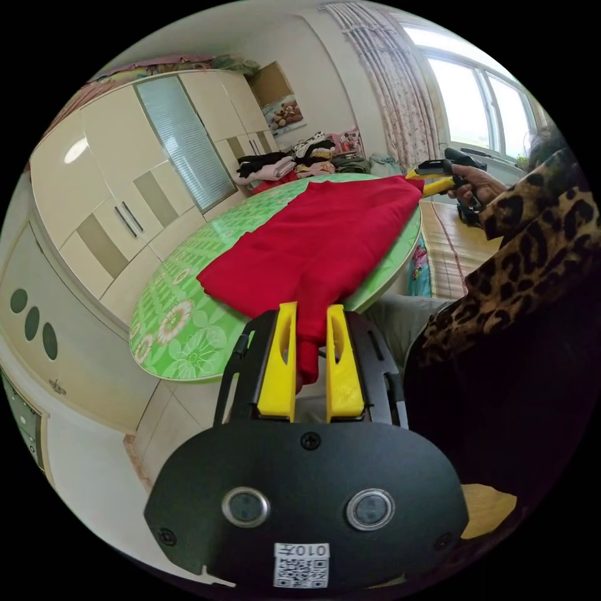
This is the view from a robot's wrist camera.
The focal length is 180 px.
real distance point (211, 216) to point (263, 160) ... 0.77 meters
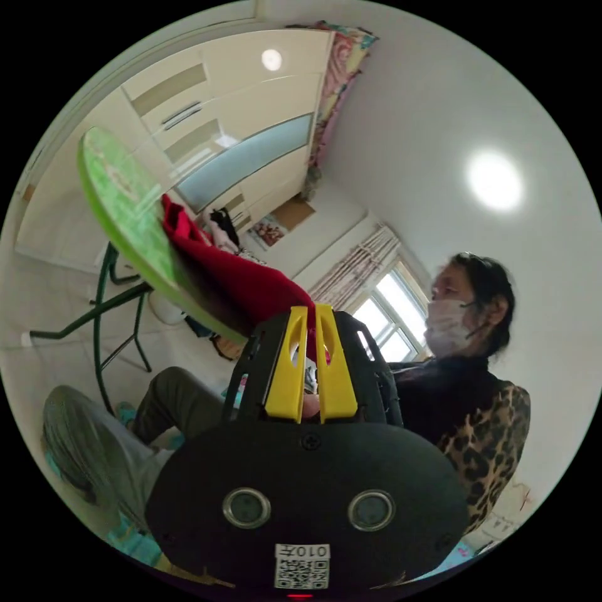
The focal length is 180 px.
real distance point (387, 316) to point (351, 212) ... 2.44 meters
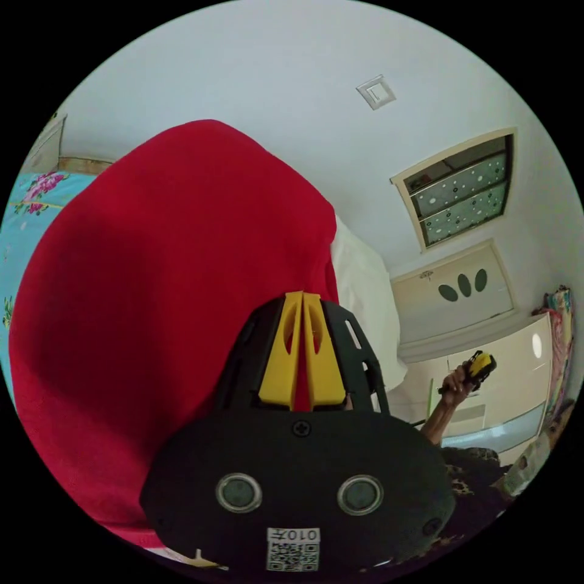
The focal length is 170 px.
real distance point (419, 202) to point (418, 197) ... 0.08 meters
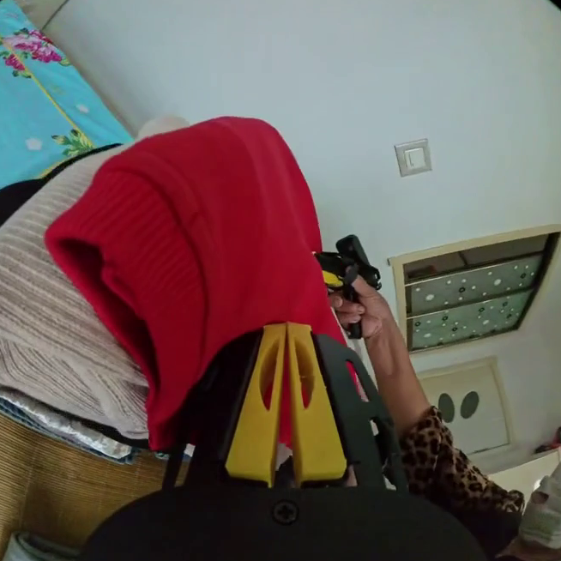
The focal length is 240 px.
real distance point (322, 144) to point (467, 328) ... 2.88 meters
